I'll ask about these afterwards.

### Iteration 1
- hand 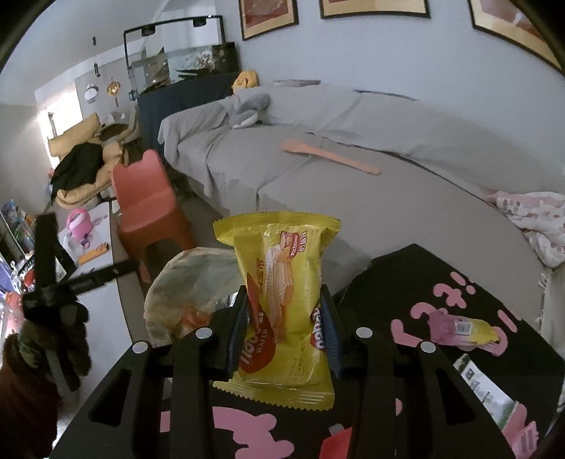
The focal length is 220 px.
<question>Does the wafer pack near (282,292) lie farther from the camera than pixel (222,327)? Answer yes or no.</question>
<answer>Yes.</answer>
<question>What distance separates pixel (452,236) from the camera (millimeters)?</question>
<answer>442</answer>
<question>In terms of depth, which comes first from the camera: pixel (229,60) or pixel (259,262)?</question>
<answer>pixel (259,262)</answer>
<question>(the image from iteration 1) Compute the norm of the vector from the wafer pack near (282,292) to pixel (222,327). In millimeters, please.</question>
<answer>37</answer>

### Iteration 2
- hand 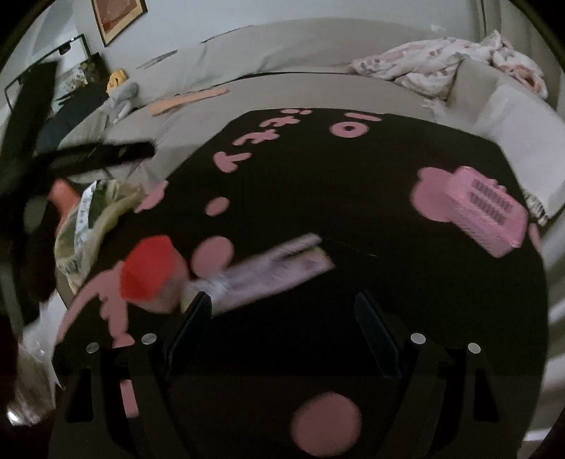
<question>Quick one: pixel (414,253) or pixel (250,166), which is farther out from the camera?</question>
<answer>pixel (250,166)</answer>
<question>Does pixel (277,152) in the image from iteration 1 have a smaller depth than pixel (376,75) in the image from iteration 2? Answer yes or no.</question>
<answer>No.</answer>
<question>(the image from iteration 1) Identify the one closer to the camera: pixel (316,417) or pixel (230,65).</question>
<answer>pixel (316,417)</answer>
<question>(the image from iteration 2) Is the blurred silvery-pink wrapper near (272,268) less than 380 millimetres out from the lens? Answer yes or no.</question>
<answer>Yes.</answer>
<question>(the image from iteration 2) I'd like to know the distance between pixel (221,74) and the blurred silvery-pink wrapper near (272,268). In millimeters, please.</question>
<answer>1157</answer>
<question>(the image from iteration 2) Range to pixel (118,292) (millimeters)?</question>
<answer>192</answer>
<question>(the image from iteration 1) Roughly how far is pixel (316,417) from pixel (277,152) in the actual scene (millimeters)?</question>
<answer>952</answer>
